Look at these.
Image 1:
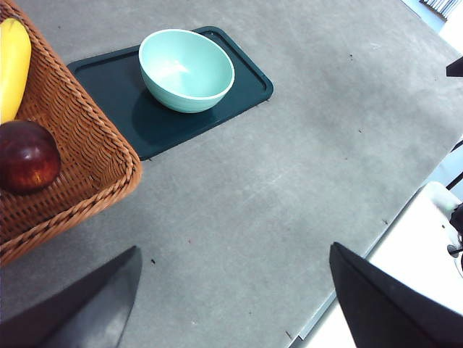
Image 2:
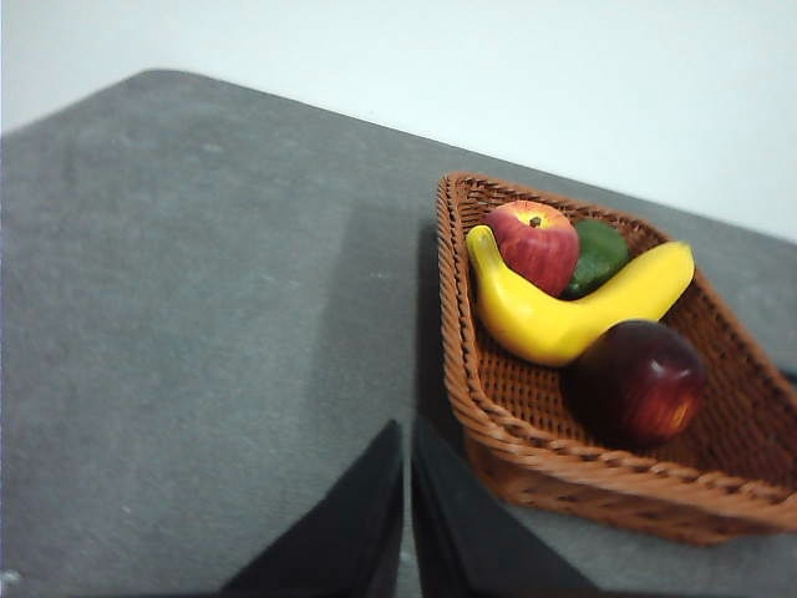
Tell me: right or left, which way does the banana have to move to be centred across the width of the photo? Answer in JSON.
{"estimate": "left"}

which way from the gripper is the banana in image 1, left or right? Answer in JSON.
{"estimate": "left"}

